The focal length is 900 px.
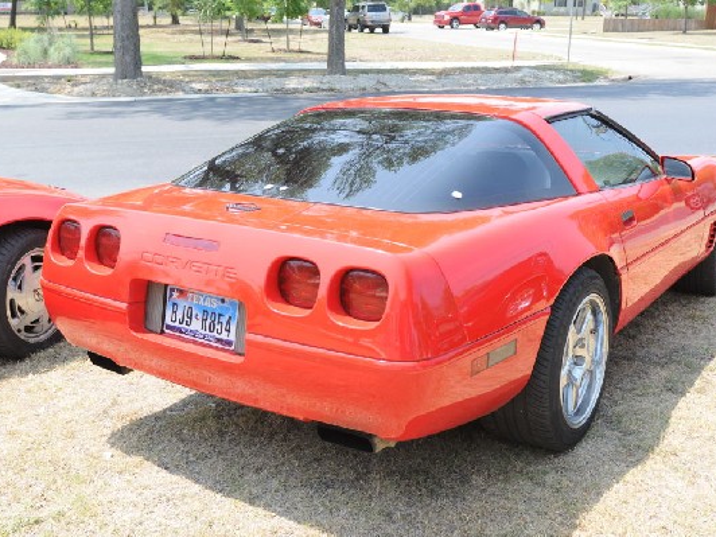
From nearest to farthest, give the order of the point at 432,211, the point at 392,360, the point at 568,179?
1. the point at 392,360
2. the point at 432,211
3. the point at 568,179

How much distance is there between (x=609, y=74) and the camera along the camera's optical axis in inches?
1039

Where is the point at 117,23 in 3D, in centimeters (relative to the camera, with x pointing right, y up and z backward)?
(-551, 562, -2069)

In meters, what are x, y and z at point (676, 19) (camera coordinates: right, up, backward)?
(22.91, 17.92, -64.68)

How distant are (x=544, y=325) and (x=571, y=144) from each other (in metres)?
1.18

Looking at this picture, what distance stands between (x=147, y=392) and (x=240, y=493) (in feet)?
3.71

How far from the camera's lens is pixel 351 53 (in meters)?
35.7

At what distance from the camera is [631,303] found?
4203mm

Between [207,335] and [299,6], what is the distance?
31.5 metres

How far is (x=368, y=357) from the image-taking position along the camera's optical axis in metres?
2.83

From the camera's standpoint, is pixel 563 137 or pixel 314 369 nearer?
pixel 314 369

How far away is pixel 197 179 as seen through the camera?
13.1 feet

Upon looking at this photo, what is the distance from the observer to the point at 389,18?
182 ft

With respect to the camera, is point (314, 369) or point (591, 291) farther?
point (591, 291)

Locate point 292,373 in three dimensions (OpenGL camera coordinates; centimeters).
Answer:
(-22, -35, -299)

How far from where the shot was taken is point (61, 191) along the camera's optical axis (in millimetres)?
4990

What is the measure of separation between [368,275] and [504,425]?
3.40 ft

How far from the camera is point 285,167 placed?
150 inches

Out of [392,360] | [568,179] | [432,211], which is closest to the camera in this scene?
[392,360]

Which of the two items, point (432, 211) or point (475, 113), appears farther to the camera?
point (475, 113)

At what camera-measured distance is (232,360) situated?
3135 mm

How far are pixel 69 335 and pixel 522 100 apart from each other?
2.43 m

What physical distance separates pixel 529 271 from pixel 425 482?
894mm
